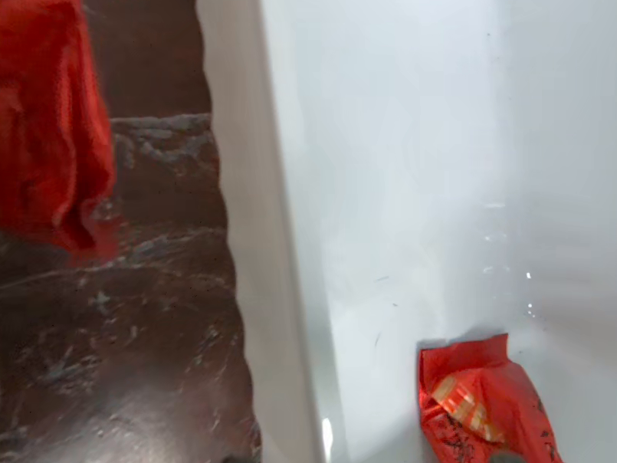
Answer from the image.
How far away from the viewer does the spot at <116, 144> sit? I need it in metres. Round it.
approximately 0.14 m
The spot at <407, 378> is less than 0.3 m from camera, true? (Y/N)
Y
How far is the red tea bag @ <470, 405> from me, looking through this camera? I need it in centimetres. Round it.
approximately 19 cm
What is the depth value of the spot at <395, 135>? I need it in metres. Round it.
approximately 0.19 m
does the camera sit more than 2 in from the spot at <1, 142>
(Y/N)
Y
